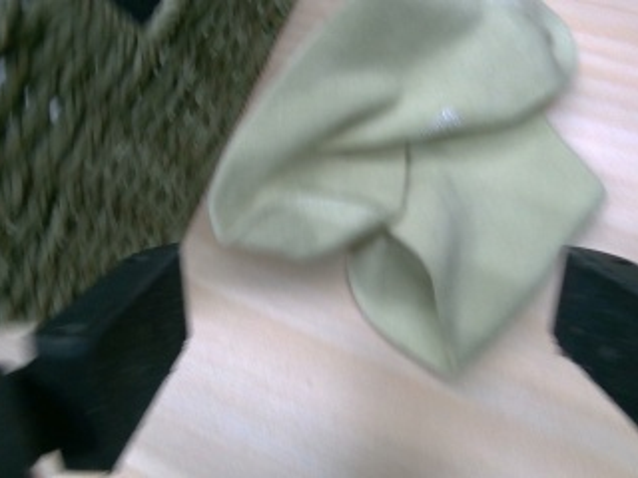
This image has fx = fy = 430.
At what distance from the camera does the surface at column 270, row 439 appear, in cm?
17.5
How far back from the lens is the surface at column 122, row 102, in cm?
12.7
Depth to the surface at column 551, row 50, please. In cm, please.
17.4
